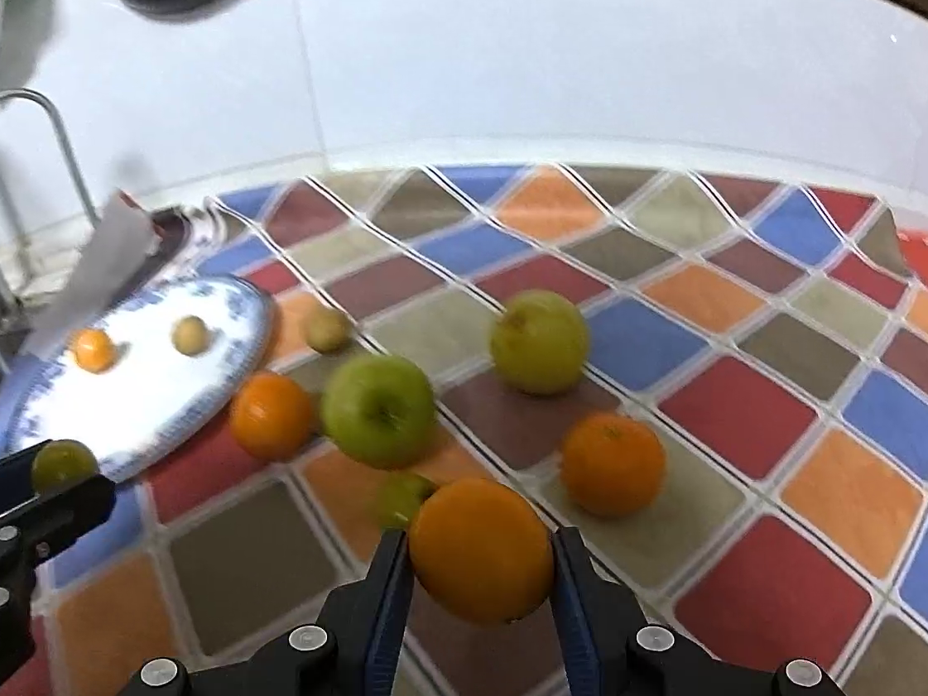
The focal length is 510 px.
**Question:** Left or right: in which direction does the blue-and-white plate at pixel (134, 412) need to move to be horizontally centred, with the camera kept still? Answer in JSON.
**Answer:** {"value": "right"}

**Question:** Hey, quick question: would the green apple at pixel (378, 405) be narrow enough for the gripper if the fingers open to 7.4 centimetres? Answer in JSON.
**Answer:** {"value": true}

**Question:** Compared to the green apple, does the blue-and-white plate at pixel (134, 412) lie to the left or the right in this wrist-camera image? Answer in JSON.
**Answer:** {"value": "left"}

